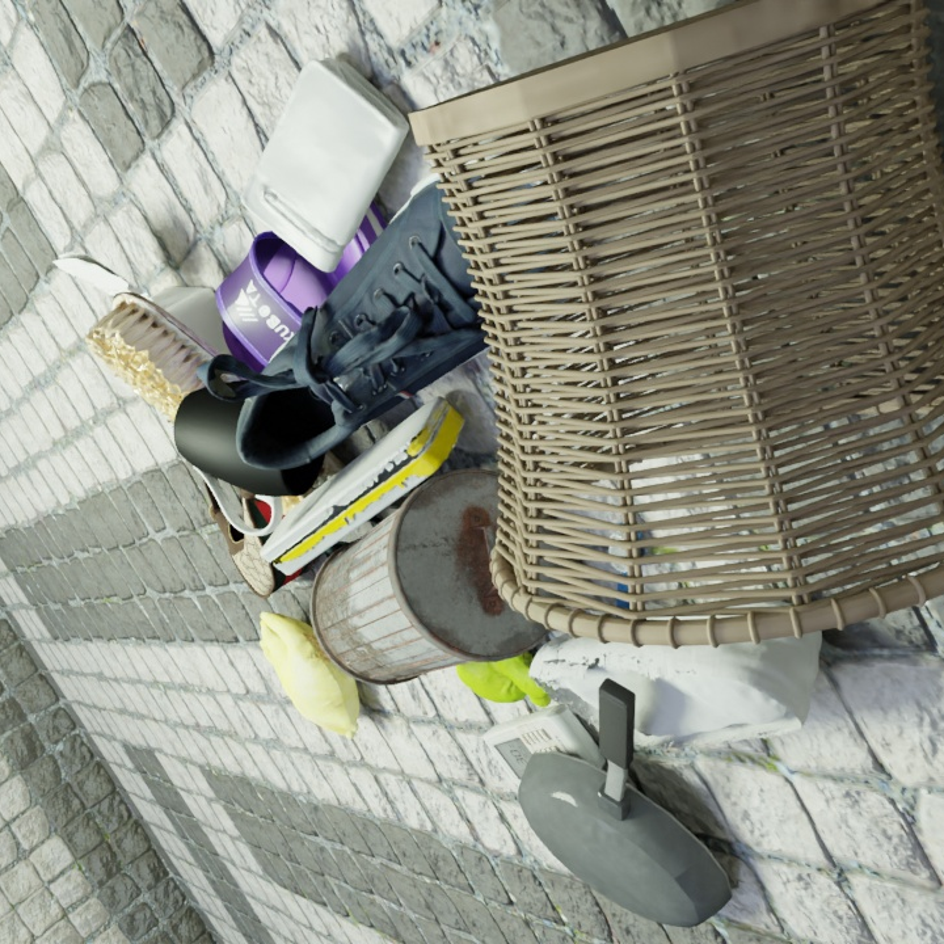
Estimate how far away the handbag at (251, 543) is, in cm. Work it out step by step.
Edge pixels: (201, 476), (297, 577)
Physical span across the view ≈ 13.7 cm
Span in pixels = √((297 - 201)² + (577 - 476)²) = 139 px
Focal length ≈ 1200 px
Distance from the camera = focal length · physical span / span in pixels = 1200 · 13.7 / 139 = 118.3 cm
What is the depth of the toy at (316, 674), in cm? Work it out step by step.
Edge pixels: (260, 614), (356, 730)
Physical span across the view ≈ 16.0 cm
Span in pixels = √((356 - 260)² + (730 - 614)²) = 151 px
Distance from the camera = focal length · physical span / span in pixels = 1200 · 16.0 / 151 = 127.2 cm
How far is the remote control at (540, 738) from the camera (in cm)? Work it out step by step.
Edge pixels: (484, 735), (603, 762)
Physical span across the view ≈ 10.1 cm
Span in pixels = √((603 - 484)² + (762 - 735)²) = 122 px
Distance from the camera = focal length · physical span / span in pixels = 1200 · 10.1 / 122 = 99.3 cm
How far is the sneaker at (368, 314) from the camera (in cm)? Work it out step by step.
Edge pixels: (216, 401), (462, 237)
Physical span across the view ≈ 17.6 cm
Span in pixels = √((462 - 216)² + (401 - 237)²) = 296 px
Distance from the camera = focal length · physical span / span in pixels = 1200 · 17.6 / 296 = 71.4 cm
